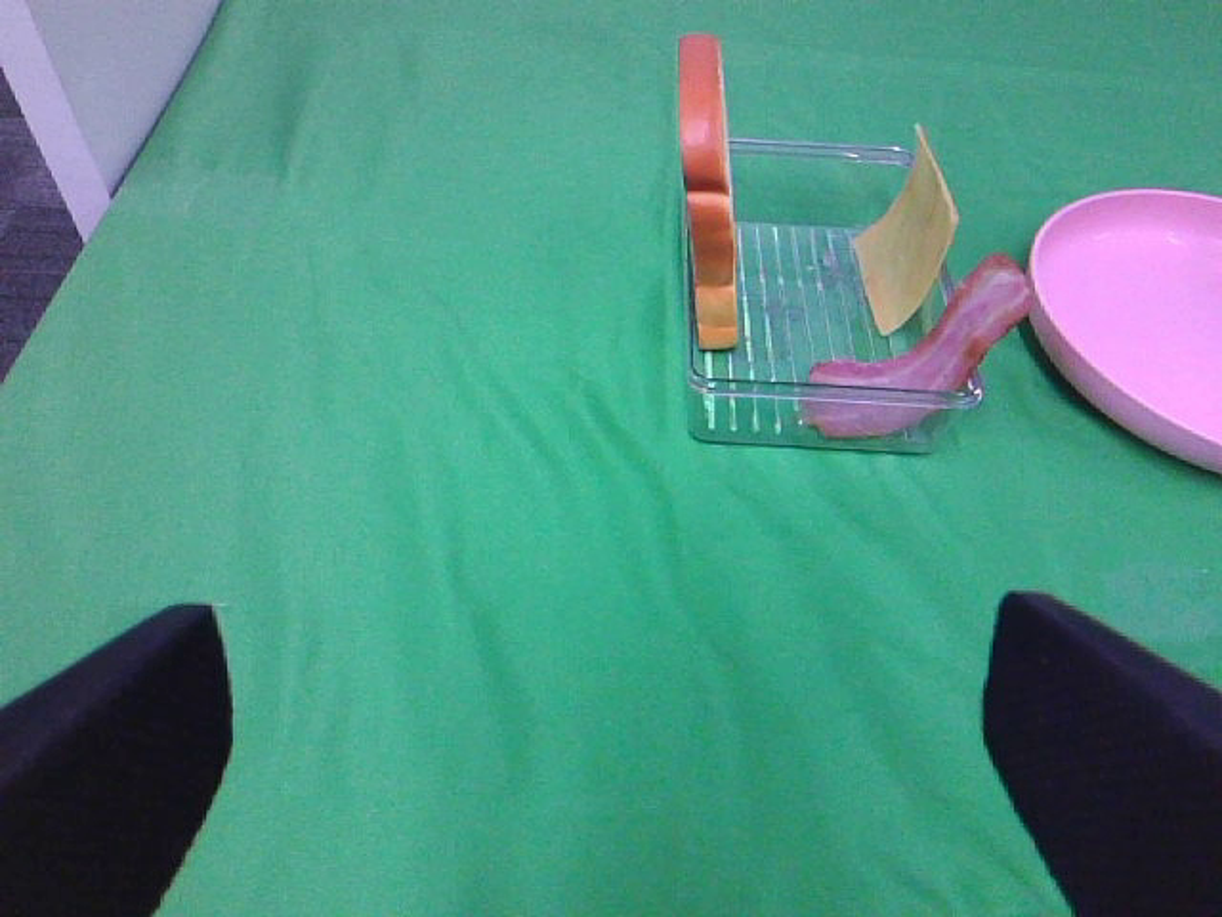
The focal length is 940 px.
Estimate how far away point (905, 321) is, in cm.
52.0
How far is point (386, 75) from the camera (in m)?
0.661
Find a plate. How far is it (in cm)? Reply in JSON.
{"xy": [1127, 262], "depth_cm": 56.0}
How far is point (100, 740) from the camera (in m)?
0.092
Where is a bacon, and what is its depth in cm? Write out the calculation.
Pixel: (990, 300)
Opposite edges: (816, 426), (1032, 288)
Size in pixels = √((1032 − 816)² + (426 − 288)²) = 256 px
Physical size ≈ 11.2 cm
Distance = focal length × physical size / size in pixels = 940 × 11.2 / 256 = 41.1 cm
